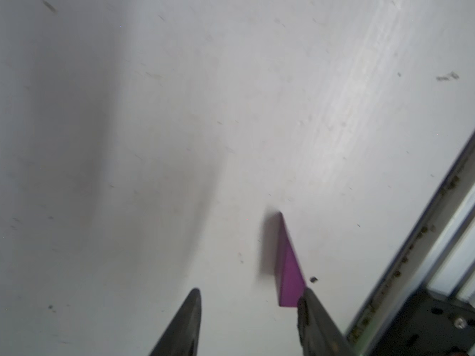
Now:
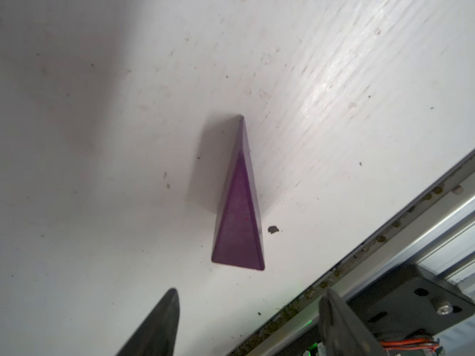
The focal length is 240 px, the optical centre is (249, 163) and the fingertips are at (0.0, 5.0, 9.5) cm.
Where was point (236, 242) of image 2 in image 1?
[291, 293]
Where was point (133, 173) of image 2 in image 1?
[221, 257]
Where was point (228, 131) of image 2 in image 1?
[274, 222]
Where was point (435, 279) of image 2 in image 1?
[447, 300]
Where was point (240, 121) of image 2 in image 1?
[280, 215]
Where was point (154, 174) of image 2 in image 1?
[233, 255]
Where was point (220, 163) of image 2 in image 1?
[272, 242]
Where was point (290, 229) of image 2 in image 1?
[326, 277]
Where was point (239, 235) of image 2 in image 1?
[293, 288]
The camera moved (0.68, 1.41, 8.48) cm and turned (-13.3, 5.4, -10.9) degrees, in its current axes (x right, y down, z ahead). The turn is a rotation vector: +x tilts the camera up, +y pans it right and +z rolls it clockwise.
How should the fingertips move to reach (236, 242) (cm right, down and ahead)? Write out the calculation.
In image 1: (291, 293)
Lens distortion: small, but non-square pixels can throw off triangulation
Estimated depth ≈ 10.5 cm
Right of the camera ≈ -0.6 cm
Down from the camera ≈ 3.2 cm
From the fingertips = (right, down, depth) - fingertips = (-0.6, 3.2, 10.5) - (0.0, 5.0, 9.5) = (-0.6, -1.8, 1.0) cm
Would the fingertips close on that exact spot? no
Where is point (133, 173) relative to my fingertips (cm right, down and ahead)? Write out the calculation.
In image 1: (221, 257)
Lens distortion: small
Without the rotation = (221, 257) rotated by (13.3, -5.4, 10.9) degrees = (189, 190)
Disparity in x = 189 - 133 = 56 px
Pixels from centre = 189 - 249 = -60 px
Depth = (focal length · move right - pixels from centre · move ahead) / disparity = (240 · 0.68 - (-60) · 8.48) / 56 = (163.2 - (-508.8)) / 56 = 672 / 56 = 12.0 cm
Right of the camera = (x - centre x) · depth / focal length = (133 - 249) · 12.0 / 240 = -5.8 cm
Down from the camera = (y - centre y) · depth / focal length = (173 - 163) · 12.0 / 240 = 0.5 cm
From the fingertips = (right, down, depth) - fingertips = (-5.8, 0.5, 12.0) - (0.0, 5.0, 9.5) = (-5.8, -4.5, 2.5) cm
Would the fingertips close on that exact spot? no
